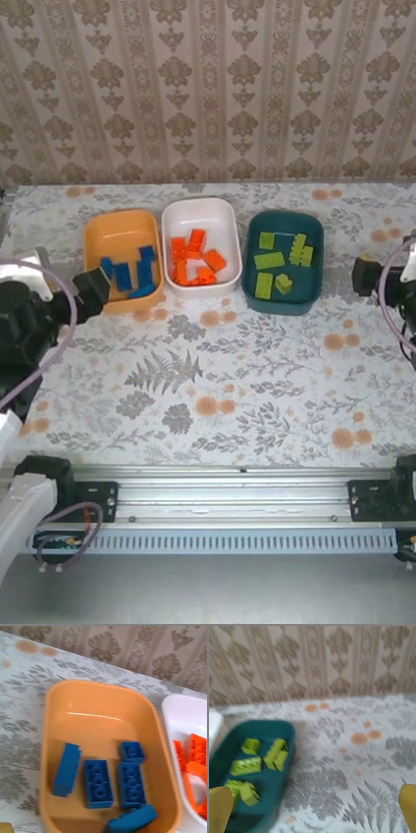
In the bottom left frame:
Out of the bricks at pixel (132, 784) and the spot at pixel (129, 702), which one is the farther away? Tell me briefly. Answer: I think the spot at pixel (129, 702).
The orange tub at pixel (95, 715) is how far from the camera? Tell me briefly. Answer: Close to 18.1in.
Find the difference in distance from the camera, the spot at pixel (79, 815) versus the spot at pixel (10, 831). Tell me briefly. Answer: by 10.0in
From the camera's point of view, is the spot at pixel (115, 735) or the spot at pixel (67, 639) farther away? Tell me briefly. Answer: The spot at pixel (67, 639) is more distant.
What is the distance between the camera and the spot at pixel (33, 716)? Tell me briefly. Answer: Estimated at 17.3in.
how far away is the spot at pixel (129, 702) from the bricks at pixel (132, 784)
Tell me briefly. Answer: It's about 5.4in.
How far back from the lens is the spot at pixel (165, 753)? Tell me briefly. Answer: It's about 14.5in away.
